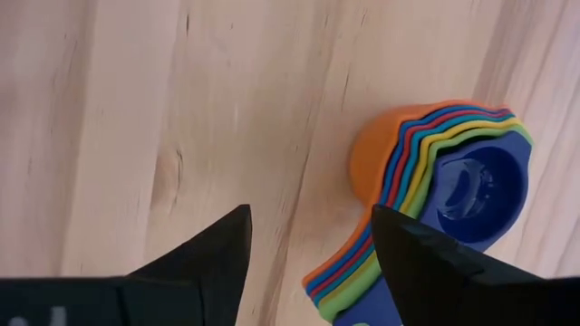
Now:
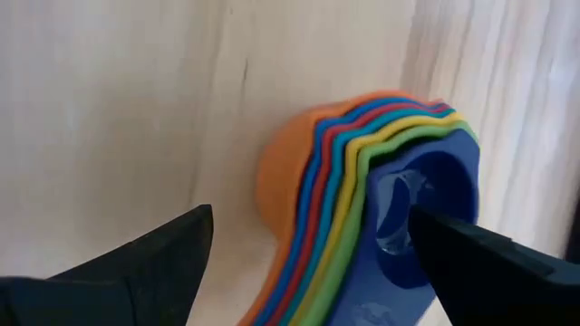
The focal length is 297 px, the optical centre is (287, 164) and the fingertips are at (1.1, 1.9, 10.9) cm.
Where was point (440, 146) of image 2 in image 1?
[494, 143]
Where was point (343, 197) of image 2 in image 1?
[416, 176]
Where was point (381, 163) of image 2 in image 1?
[445, 153]
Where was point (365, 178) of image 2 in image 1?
[433, 164]
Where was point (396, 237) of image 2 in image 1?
[457, 207]
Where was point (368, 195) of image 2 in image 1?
[434, 175]
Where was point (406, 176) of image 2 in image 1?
[466, 163]
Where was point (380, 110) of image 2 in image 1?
[450, 116]
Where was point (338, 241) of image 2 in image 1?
[409, 207]
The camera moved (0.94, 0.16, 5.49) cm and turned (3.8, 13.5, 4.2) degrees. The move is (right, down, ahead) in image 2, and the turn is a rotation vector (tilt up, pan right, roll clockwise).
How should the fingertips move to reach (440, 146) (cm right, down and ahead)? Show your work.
Match in image 1: (494, 143)
Lens distortion: small
With the camera's turn undone = (494, 143) rotated by (-3.8, -13.5, -4.2) degrees = (402, 153)
Parallax in x = 402 − 440 = -38 px
Pixels from centre = 402 − 287 = 115 px
Depth = (focal length × move right − pixels from centre × move ahead) / parallax = (297 × 0.94 − 115 × 5.49) / (-38) = (279.18 − 631.35) / (-38) = -352.17 / (-38) = 9.3 cm
Right of the camera = (x − centre x) × depth / focal length = (440 − 287) × 9.3 / 297 = 4.8 cm
Down from the camera = (y − centre y) × depth / focal length = (146 − 164) × 9.3 / 297 = -0.6 cm
From the fingertips = (right, down, depth) − fingertips = (4.8, -0.6, 9.3) − (1.1, 1.9, 10.9) = (3.7, -2.5, -1.6) cm
Would closing now pinch that exact spot? no
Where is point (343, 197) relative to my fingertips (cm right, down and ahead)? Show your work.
Match in image 1: (416, 176)
Lens distortion: small
With the camera's turn undone = (416, 176) rotated by (-3.8, -13.5, -4.2) degrees = (341, 188)
Parallax in y = 188 − 197 = -9 px, too small to triangulate
Depth ≈ 9.1 cm
Right of the camera = (x − centre x) × depth / focal length = (343 − 287) × 9.1 / 297 = 1.7 cm
Down from the camera = (y − centre y) × depth / focal length = (197 − 164) × 9.1 / 297 = 1.0 cm
From the fingertips = (right, down, depth) − fingertips = (1.7, 1.0, 9.1) − (1.1, 1.9, 10.9) = (0.6, -0.9, -1.8) cm
Would closing now pinch that exact spot? maybe
